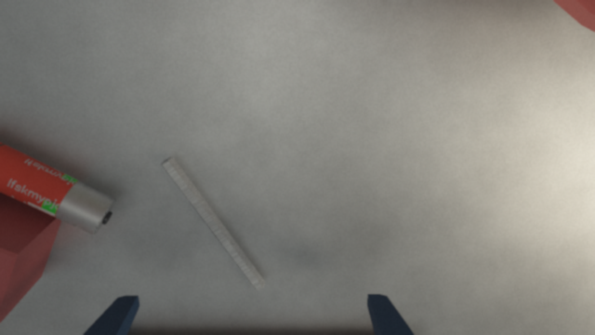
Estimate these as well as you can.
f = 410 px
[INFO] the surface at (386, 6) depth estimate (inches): 5.2
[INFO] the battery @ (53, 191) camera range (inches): 5.3
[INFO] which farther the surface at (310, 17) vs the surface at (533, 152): surface at (533, 152)
